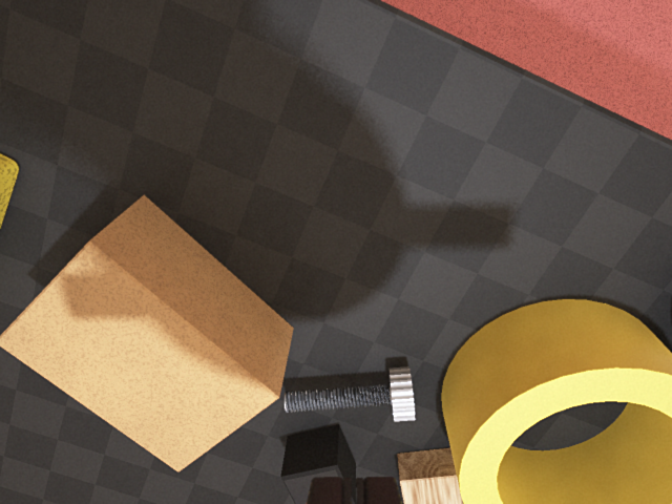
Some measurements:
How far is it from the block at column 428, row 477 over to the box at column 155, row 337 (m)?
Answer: 0.152
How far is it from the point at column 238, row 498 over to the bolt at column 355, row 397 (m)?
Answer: 0.111
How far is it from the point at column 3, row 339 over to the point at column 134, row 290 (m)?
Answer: 0.057
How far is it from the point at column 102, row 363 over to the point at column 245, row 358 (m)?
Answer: 0.052
